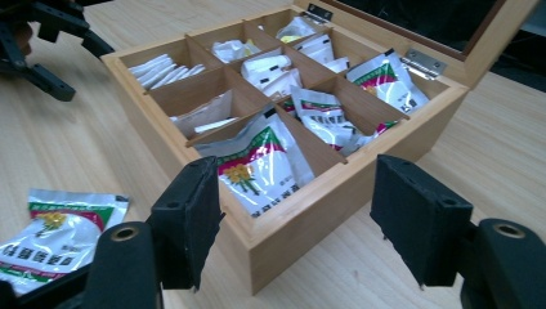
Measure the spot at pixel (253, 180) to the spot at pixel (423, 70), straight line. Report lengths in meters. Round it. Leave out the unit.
0.19

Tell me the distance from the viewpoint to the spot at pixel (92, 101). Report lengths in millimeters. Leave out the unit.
323

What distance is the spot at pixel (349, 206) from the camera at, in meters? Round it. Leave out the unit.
0.21

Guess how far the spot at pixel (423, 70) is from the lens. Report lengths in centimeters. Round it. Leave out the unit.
26

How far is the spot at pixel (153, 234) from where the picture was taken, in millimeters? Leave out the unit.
67

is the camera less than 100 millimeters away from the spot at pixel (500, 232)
Yes

